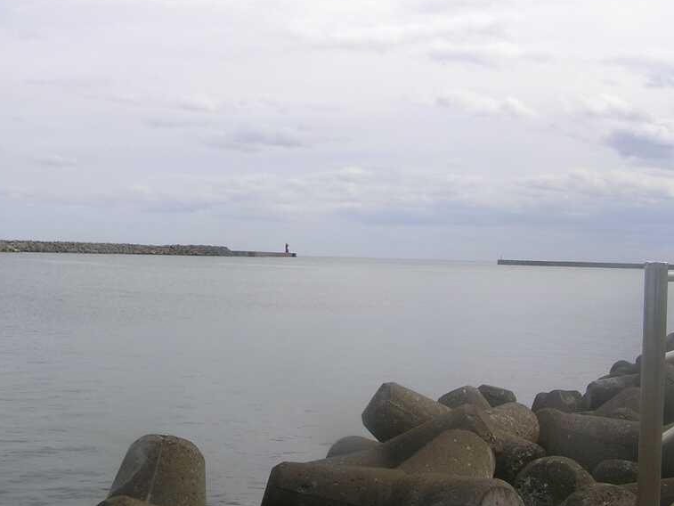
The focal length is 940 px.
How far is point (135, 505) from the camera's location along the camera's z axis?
420 centimetres

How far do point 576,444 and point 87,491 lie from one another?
4.54 metres

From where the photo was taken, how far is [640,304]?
57011 mm

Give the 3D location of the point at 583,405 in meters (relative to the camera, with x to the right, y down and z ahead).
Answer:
(2.89, 1.80, 11.19)

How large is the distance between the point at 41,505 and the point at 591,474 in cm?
478

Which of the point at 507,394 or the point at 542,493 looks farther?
the point at 507,394

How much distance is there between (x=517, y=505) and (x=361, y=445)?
9.14ft

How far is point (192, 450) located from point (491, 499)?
5.88 feet

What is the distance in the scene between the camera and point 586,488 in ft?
14.1

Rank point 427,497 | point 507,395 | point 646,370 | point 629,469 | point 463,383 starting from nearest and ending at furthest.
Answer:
point 646,370
point 427,497
point 629,469
point 507,395
point 463,383

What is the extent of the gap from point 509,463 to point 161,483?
8.96 ft

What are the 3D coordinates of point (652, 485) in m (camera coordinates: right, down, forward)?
(0.97, 0.71, 2.94)

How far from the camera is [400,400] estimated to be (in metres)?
7.79

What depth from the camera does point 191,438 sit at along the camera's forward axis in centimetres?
1168

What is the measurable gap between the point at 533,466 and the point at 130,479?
2.49 m

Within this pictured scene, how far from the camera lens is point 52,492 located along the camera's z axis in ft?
28.9

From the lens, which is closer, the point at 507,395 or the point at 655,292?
the point at 655,292

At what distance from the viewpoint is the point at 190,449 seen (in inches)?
222

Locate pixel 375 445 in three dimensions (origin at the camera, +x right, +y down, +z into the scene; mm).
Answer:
(300, 1515, 7402)

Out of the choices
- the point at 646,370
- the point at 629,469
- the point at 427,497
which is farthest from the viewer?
the point at 629,469

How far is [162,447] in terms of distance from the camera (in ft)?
18.2

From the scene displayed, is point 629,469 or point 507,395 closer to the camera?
point 629,469

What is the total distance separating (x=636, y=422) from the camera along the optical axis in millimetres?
7468
